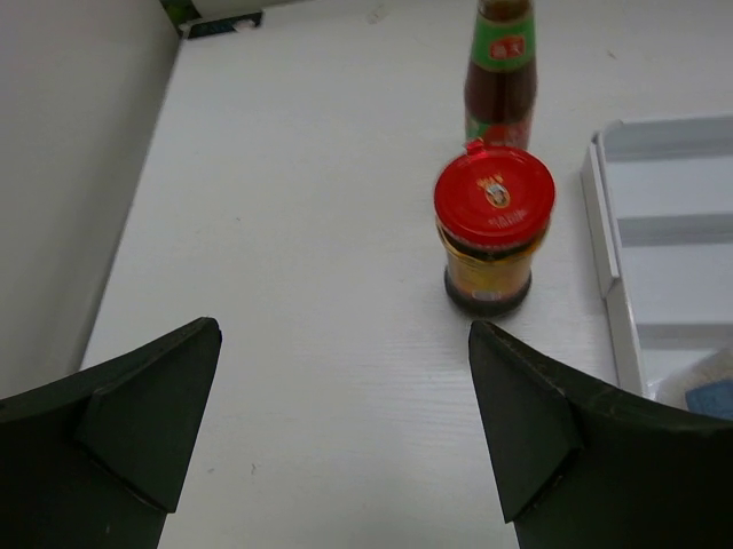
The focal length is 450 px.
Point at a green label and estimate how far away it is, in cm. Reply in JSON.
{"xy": [502, 48], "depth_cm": 28.2}
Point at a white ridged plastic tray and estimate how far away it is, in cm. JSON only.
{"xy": [657, 176], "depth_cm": 36.4}
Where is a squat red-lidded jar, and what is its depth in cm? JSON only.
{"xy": [495, 193], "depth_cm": 24.7}
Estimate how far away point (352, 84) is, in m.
0.498
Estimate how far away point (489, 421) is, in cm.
12.5
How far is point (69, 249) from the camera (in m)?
0.470
